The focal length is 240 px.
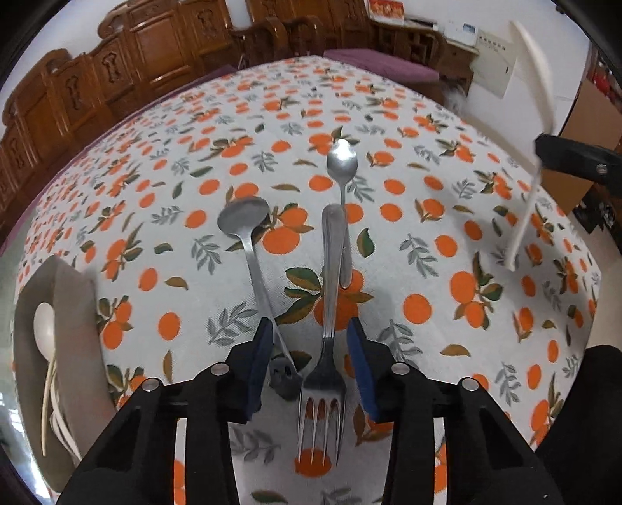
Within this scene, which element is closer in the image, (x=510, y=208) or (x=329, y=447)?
(x=329, y=447)

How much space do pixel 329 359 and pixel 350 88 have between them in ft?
1.35

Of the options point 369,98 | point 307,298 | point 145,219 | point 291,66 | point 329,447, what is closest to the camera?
point 329,447

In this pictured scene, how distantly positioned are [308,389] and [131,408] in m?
0.10

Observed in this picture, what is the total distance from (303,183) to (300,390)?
16.6cm

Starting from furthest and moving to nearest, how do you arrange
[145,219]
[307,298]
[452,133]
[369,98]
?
[369,98], [452,133], [145,219], [307,298]

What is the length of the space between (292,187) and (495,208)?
20.9 centimetres

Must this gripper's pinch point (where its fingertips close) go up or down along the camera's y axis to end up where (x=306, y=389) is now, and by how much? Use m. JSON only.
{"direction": "down", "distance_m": 0.036}

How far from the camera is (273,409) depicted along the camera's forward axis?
12.2 centimetres

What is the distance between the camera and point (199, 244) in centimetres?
17.9

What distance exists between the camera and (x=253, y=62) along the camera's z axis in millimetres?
643

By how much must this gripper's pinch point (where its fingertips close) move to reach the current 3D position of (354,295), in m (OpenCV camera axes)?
(0.029, -0.015, 0.024)

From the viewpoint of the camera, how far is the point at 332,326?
14.0cm

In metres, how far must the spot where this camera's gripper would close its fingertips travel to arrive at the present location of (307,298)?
0.03

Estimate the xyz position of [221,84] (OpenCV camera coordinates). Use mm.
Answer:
(-194, -389, 383)

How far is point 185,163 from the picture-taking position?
9.32 inches

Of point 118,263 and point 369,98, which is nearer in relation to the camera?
point 118,263

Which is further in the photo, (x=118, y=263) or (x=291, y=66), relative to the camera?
(x=291, y=66)

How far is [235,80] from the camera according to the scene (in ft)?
1.27

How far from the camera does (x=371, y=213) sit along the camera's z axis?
186 mm

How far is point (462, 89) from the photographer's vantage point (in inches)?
40.11

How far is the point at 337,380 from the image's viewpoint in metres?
0.12

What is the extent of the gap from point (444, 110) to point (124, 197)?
1.638 ft

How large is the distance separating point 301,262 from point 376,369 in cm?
10.2

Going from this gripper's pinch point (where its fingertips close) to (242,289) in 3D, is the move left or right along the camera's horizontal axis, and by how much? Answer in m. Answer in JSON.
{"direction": "left", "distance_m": 0.047}

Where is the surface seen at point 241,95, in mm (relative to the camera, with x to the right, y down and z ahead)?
(-123, -298, 332)

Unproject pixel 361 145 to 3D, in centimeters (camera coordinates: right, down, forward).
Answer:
(5.5, -13.0, 23.4)
